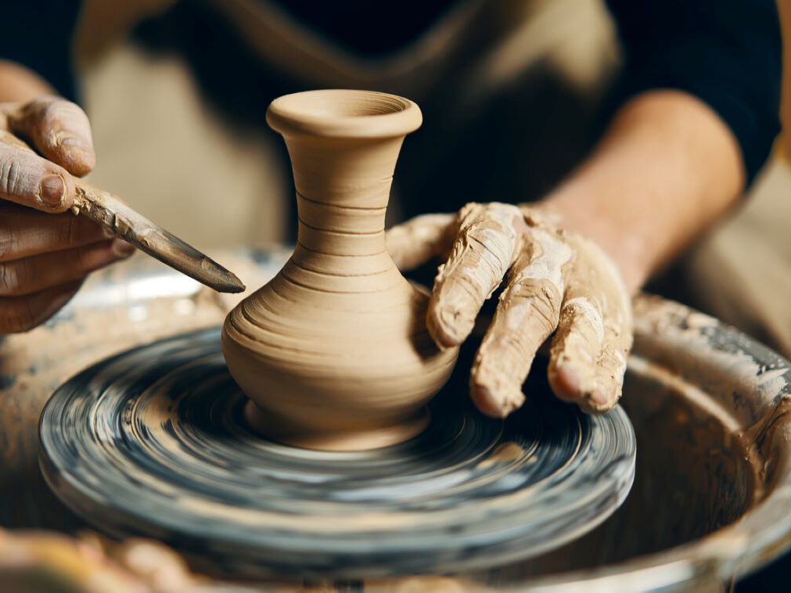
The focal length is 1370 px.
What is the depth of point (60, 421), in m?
0.545
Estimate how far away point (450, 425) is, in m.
0.558
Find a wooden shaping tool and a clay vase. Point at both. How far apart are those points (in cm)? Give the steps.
Wooden shaping tool: at (82, 193), depth ≈ 54.8 cm
Clay vase: at (337, 289), depth ≈ 53.1 cm
Offset across the image ≈ 10.9 cm
Depth offset = 54.8 - 53.1 = 1.7 cm
Distance = sqrt(offset across the image^2 + depth offset^2) = sqrt(10.9^2 + 1.7^2) = 11.0 cm
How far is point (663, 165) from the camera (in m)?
0.750
